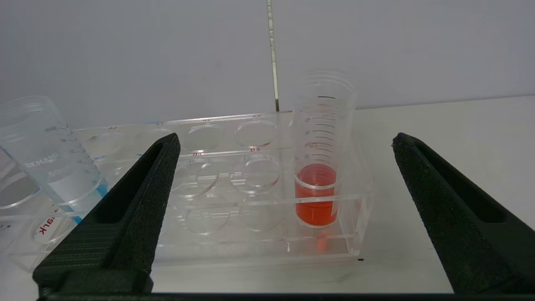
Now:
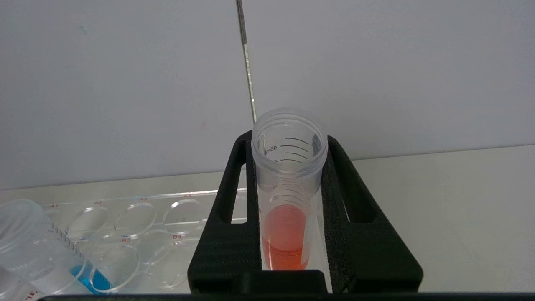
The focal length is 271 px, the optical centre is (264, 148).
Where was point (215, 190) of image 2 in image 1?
[235, 115]
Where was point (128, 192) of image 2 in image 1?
[143, 120]
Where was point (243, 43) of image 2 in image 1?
out of view
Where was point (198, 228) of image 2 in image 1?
[218, 147]
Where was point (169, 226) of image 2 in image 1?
[188, 146]
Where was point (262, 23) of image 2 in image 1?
out of view
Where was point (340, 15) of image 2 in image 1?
out of view
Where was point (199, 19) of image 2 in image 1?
out of view
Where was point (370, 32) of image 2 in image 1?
out of view
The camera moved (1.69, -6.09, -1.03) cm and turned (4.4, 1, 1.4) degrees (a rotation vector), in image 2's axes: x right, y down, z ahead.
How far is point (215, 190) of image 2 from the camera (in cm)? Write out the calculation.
Match in image 1: (235, 115)
Lens distortion: small
Corrected for the turn = (235, 115) rotated by (-4.4, -1, -1.4) degrees = (230, 137)
Disparity in y = 137 − 190 = -53 px
Pixels from centre = 137 − 148 = -11 px
Depth = (focal length × move down − pixels from centre × move ahead) ÷ disparity = (271 × (-6.09) − (-11) × (-1.03)) ÷ (-53) = (-1650.39 − 11.33) ÷ (-53) = -1661.72 ÷ (-53) = 31.4 cm
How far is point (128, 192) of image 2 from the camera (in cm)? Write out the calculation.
Match in image 1: (143, 120)
Lens distortion: small
Corrected for the turn = (143, 120) rotated by (-4.4, -1, -1.4) degrees = (137, 144)
Disparity in y = 144 − 192 = -48 px
Pixels from centre = 144 − 148 = -4 px
Depth = (focal length × move down − pixels from centre × move ahead) ÷ disparity = (271 × (-6.09) − (-4) × (-1.03)) ÷ (-48) = (-1650.39 − 4.12) ÷ (-48) = -1654.51 ÷ (-48) = 34.5 cm
